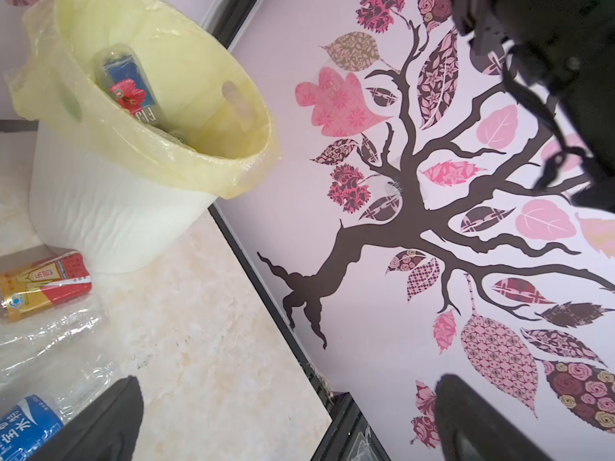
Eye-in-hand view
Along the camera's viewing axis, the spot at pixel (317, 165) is 608 millimetres out.
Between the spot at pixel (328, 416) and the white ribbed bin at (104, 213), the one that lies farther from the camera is the spot at pixel (328, 416).
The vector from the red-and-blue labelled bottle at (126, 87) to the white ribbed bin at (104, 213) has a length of 174 millimetres.
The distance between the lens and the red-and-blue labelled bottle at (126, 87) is 408 millimetres.
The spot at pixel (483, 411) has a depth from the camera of 81 millimetres.
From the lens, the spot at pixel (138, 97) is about 426 millimetres away.
